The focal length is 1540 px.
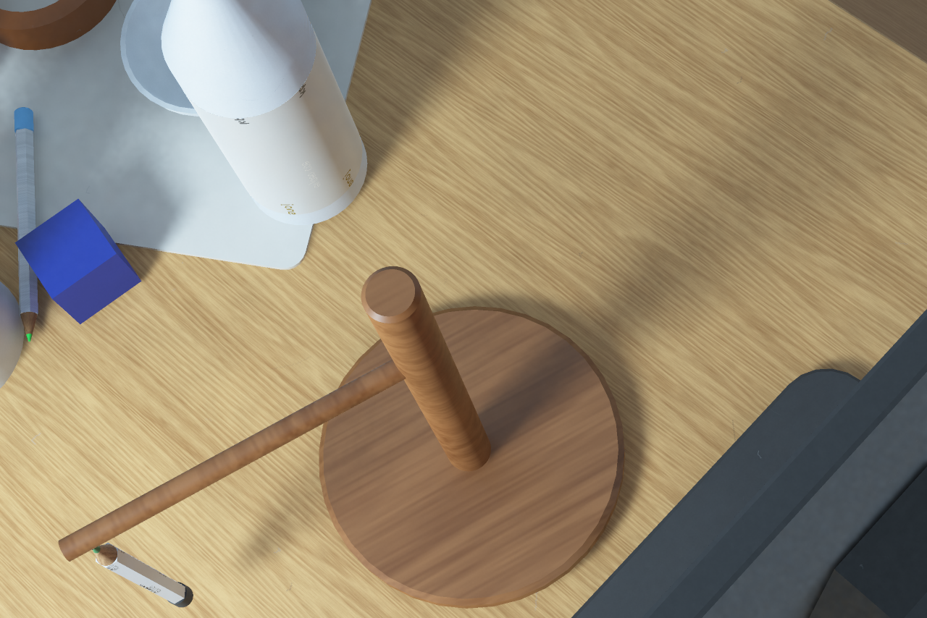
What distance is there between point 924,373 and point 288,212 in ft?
1.90

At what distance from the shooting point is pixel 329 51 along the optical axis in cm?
89.1

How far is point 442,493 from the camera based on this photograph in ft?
2.56

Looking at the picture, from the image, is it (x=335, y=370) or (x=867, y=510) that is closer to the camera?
(x=867, y=510)

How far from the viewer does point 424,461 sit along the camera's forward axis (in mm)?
788

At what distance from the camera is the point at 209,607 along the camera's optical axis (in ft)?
2.60

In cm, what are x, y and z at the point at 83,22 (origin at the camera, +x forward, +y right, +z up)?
(90.9, -22.4, 16.9)

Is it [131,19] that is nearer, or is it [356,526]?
[356,526]

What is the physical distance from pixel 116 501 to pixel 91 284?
0.12 metres

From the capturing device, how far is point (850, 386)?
777mm

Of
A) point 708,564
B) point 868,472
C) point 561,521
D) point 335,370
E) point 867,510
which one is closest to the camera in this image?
point 708,564

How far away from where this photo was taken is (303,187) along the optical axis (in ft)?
2.67

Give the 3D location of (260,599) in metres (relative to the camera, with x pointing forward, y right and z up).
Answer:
(0.790, -0.104, -0.149)

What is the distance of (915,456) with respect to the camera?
0.43m

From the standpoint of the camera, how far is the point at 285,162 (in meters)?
0.78

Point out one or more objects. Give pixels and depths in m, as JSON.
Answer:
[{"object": "block", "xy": [77, 262], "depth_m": 0.820}]

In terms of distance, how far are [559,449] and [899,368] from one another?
0.49 m

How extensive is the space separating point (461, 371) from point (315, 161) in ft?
0.43
